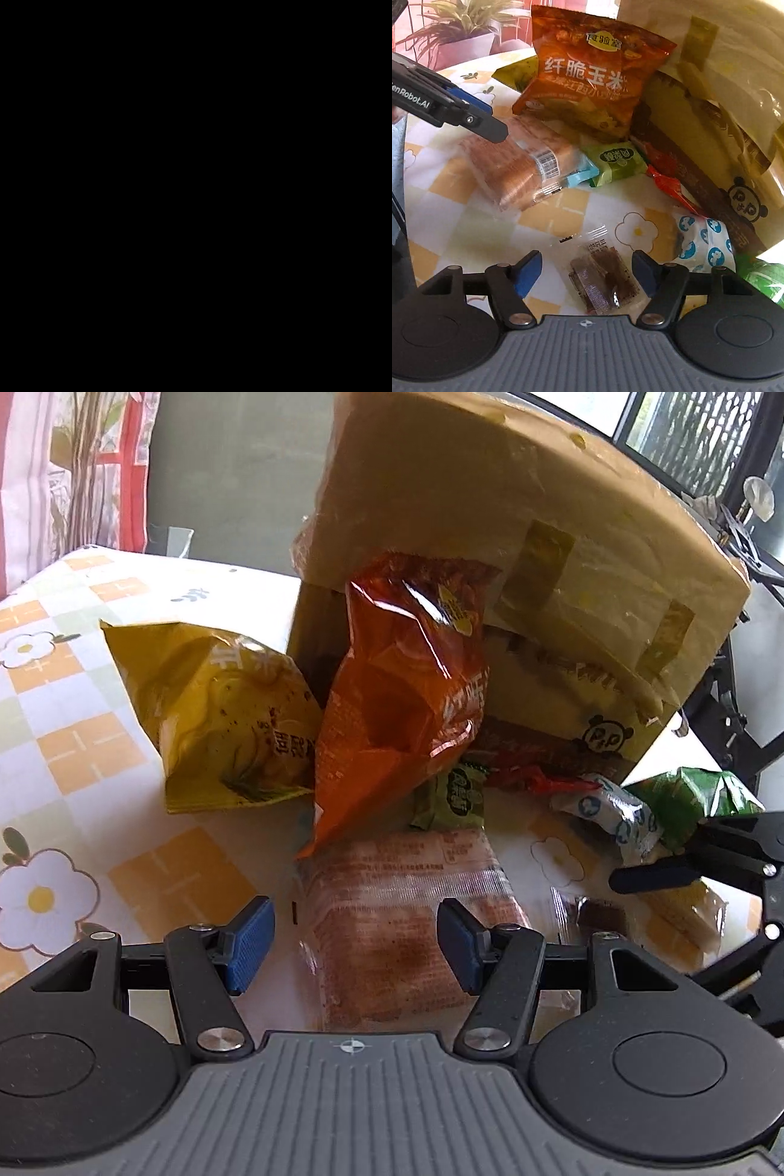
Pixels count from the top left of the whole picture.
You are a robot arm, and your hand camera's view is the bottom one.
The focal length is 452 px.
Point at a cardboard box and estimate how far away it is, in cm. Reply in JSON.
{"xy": [545, 542], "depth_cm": 19.6}
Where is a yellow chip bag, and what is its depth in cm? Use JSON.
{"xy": [225, 717], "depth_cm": 16.4}
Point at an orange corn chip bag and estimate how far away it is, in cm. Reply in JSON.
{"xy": [398, 700], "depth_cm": 14.9}
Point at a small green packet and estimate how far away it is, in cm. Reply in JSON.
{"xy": [451, 795], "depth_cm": 25.7}
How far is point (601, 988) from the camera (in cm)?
6.8
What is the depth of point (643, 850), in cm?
26.4
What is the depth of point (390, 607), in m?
0.132
